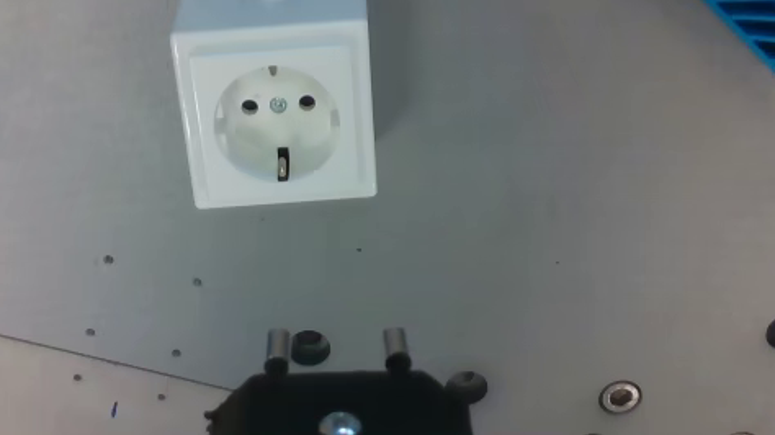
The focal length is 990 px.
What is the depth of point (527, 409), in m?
0.427
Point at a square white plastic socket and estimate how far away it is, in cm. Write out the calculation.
Pixel: (272, 58)
Endpoints: (181, 100), (370, 87)
Size in the image = √((370 - 181)² + (100 - 87)²) = 189 px
Real size ≈ 5.9 cm
Depth = focal length × real size / size in the image = 990 × 5.9 / 189 = 30.9 cm
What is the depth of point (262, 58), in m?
0.299
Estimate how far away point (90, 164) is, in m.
0.372
